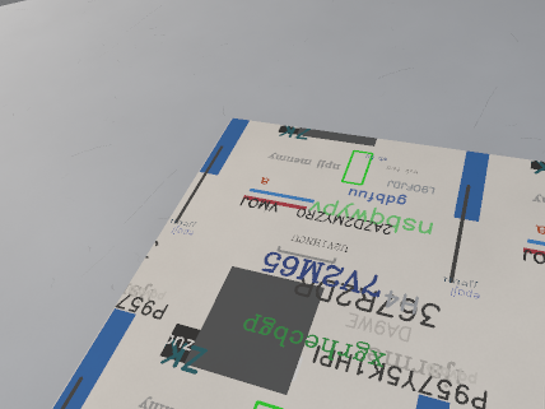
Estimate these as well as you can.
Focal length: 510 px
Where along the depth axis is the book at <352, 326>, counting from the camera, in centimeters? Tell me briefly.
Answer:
The distance between the lens and the book at <352, 326> is 17.2 cm.
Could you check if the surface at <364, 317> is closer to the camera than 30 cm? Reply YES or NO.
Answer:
YES
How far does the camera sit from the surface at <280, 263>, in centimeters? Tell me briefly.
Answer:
The surface at <280, 263> is at a depth of 19.3 cm.
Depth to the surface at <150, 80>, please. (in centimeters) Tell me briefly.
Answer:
The estimated depth of the surface at <150, 80> from the camera is 30.2 cm.
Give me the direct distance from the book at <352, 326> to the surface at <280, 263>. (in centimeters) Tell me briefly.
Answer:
Taking depth into account, the book at <352, 326> and the surface at <280, 263> are 3.7 cm apart.
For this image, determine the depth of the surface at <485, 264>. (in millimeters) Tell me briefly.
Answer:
The range from the camera to the surface at <485, 264> is 176 mm.
